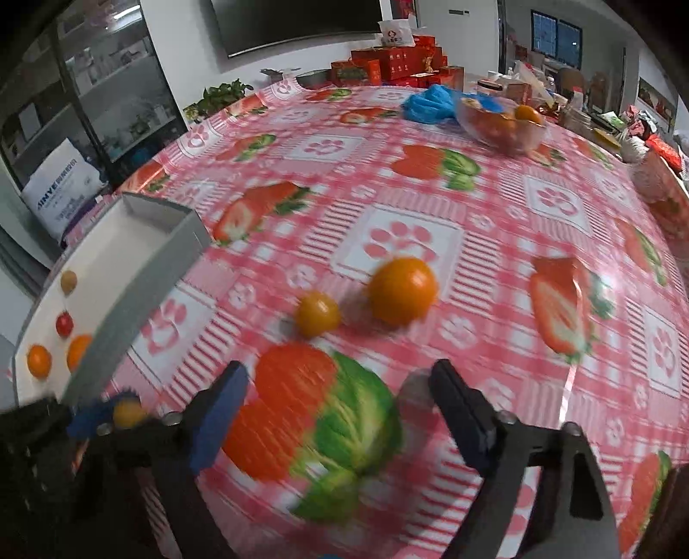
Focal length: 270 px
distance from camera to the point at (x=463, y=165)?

About 21.9 cm

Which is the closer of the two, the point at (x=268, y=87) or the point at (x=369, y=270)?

The point at (x=369, y=270)

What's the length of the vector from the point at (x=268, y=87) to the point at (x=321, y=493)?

About 62.8 cm

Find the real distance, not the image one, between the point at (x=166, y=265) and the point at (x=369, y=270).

About 14.7 cm

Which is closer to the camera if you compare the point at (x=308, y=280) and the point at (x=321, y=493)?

The point at (x=321, y=493)

